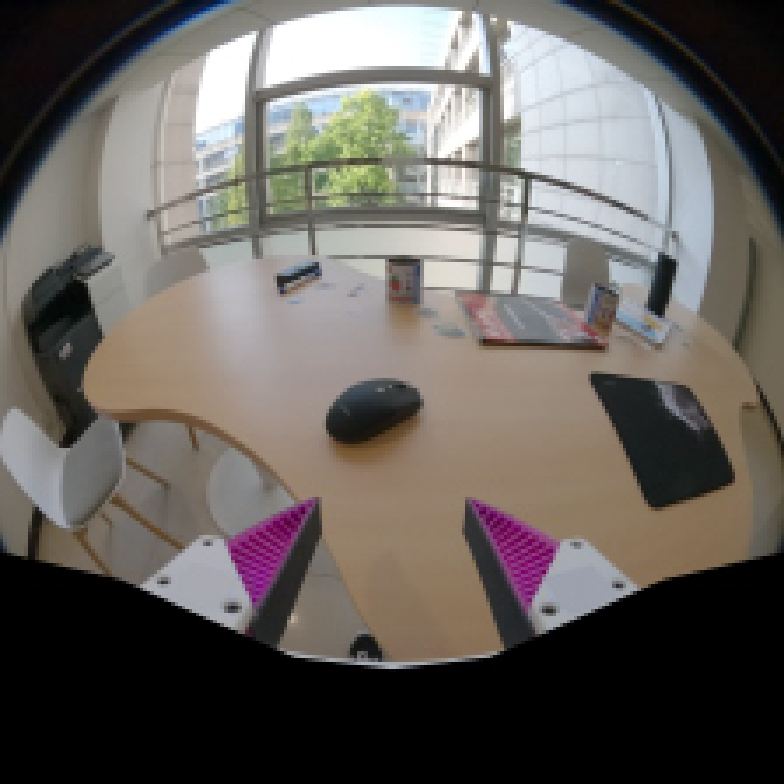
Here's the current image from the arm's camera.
[request] Judging by the image, how wide do you think the dark mouse seen at (x=365, y=411) is? Use centimeters. Tell me briefly.
[reply] Approximately 5.2 cm.
[request] Okay, and how long is the dark mouse seen at (x=365, y=411)? Use centimeters. Tell me briefly.
[reply] Estimated 10.3 cm.
